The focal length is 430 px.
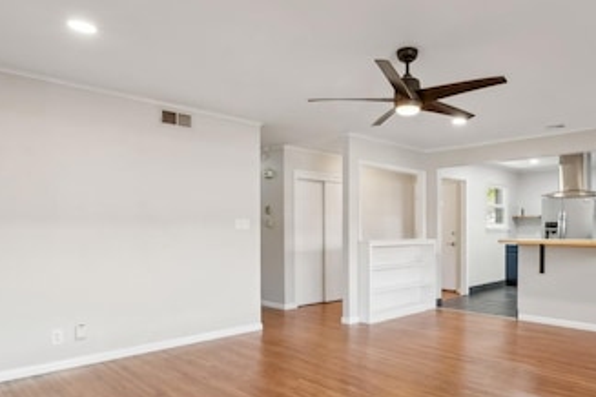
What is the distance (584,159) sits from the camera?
506 cm

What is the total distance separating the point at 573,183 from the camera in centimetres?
509

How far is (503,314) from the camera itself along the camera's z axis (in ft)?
18.4

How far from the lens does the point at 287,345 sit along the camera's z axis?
4.60m

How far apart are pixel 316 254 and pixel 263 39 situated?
4.55 metres

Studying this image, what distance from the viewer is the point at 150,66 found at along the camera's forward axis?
3.94m

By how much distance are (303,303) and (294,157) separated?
233cm

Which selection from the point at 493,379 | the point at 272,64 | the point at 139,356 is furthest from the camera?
the point at 139,356

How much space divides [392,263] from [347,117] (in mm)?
2162

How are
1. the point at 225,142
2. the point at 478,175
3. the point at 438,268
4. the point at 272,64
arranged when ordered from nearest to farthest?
the point at 272,64
the point at 225,142
the point at 438,268
the point at 478,175

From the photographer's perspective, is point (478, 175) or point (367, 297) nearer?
point (367, 297)

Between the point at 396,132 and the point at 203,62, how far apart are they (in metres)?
2.68

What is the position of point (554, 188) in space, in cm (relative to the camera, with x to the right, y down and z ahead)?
(541, -23, 815)

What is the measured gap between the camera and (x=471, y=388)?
9.55 ft

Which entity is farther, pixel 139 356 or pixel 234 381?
pixel 139 356

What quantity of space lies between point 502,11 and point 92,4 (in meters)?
2.37

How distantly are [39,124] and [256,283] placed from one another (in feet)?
8.43

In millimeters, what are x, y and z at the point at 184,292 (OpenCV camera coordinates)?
(-1136, 1056, 4963)

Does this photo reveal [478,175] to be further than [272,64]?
Yes

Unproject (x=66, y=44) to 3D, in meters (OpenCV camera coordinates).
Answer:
(-1.52, -1.03, 3.65)

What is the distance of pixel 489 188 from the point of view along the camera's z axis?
8.29 m

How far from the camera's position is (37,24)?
3346 mm

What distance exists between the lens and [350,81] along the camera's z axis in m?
3.83
